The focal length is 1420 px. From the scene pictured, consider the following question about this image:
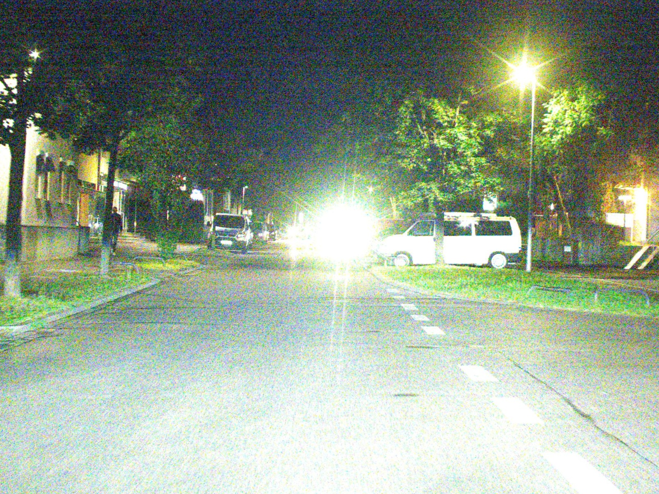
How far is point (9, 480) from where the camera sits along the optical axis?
8.29 metres

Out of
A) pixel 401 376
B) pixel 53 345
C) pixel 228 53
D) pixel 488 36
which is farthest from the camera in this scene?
pixel 488 36

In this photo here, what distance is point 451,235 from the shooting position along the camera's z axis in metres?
46.9

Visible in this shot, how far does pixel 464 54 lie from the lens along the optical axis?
44648mm

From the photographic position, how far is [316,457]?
30.8ft

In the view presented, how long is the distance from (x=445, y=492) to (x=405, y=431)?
236cm

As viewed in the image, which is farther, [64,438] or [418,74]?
[418,74]

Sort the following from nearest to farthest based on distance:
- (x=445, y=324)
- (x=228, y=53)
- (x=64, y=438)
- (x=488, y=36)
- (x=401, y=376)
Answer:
1. (x=64, y=438)
2. (x=401, y=376)
3. (x=445, y=324)
4. (x=228, y=53)
5. (x=488, y=36)

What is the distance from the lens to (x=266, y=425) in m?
10.7

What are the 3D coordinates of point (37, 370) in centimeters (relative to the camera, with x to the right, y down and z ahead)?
(-297, 124, 1453)

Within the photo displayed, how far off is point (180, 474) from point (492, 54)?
36.5 metres

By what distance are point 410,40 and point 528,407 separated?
33.4 meters

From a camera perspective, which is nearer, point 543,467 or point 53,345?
point 543,467

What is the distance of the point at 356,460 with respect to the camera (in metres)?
9.20

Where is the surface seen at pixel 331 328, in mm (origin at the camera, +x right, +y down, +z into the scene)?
(30, 1181, 20896)

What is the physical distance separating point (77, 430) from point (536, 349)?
28.2 feet

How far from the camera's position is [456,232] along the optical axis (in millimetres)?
46988

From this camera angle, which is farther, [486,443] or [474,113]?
[474,113]

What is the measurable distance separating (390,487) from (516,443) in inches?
74.4

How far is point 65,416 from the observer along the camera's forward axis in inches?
432

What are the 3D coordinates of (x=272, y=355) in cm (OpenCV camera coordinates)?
(-66, 125, 1652)

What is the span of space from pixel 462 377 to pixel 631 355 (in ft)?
11.4

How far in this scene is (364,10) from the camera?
46445mm
